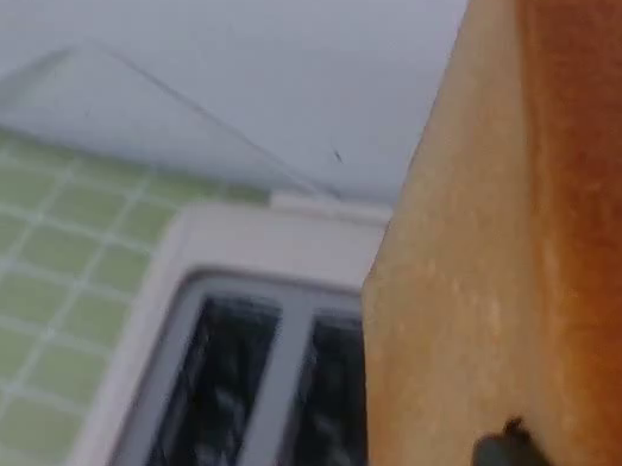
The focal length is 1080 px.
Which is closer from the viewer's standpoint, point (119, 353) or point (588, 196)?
point (588, 196)

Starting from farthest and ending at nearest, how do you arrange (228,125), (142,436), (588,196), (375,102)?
(228,125) → (375,102) → (142,436) → (588,196)

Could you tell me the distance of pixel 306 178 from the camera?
2.011ft

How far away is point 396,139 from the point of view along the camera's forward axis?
0.573 metres

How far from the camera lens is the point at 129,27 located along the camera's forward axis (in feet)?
1.842

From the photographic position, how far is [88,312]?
0.594 meters

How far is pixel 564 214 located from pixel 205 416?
0.264m

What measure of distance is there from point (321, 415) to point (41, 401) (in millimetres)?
234

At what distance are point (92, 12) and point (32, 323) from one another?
174 mm

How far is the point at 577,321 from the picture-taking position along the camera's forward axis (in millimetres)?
117

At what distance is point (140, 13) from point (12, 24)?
0.280ft

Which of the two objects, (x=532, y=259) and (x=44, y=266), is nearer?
(x=532, y=259)

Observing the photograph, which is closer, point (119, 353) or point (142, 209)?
point (119, 353)

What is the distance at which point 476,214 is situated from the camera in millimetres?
154

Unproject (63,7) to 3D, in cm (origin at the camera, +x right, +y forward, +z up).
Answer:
(-13.1, 56.4, 12.0)

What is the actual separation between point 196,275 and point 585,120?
0.288 m

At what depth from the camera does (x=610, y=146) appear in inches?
5.04

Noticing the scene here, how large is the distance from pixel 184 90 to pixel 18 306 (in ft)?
0.505

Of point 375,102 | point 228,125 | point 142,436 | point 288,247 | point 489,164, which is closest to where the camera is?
point 489,164

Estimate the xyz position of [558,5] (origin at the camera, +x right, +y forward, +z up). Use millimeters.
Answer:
(30, 139, 28)

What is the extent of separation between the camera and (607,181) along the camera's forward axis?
12.6 cm

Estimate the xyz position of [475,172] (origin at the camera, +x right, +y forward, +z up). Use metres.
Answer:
(0.023, 0.156, 0.008)

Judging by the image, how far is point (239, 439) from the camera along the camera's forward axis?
1.198ft
